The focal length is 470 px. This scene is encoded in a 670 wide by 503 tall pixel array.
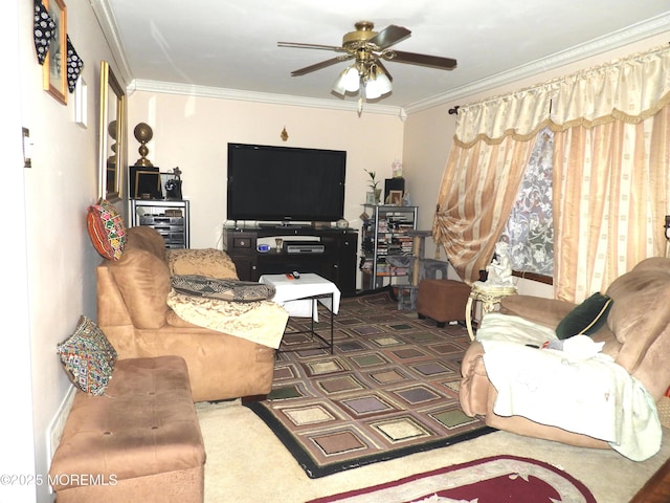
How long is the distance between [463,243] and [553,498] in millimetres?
3041

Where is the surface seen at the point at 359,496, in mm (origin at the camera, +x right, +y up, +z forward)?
(108, -1071, 2049)

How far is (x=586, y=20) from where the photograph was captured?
10.2 feet

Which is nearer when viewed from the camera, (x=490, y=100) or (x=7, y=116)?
(x=7, y=116)

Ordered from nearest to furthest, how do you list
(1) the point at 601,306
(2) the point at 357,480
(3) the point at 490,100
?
1. (2) the point at 357,480
2. (1) the point at 601,306
3. (3) the point at 490,100

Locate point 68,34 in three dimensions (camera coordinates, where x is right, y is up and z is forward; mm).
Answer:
(-1299, 1059, 2279)

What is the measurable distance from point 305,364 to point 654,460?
7.36 feet

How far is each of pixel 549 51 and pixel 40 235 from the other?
3.80 meters

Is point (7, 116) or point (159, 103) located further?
point (159, 103)

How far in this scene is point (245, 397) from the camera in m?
2.90

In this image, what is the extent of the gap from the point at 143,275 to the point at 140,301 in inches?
5.8

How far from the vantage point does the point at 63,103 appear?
2.07m

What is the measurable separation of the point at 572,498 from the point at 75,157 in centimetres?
291

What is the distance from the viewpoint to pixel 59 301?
2.02 m

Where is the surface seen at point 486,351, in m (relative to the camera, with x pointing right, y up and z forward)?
(0.84, -0.55, 2.59)

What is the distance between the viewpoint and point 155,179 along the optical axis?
5078 mm

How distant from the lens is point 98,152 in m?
3.10

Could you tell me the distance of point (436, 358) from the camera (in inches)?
151

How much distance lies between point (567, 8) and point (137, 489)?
135 inches

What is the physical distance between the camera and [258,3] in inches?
117

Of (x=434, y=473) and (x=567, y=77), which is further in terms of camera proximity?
(x=567, y=77)

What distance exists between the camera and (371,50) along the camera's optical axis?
110 inches

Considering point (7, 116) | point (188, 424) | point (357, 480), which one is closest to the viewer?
point (7, 116)
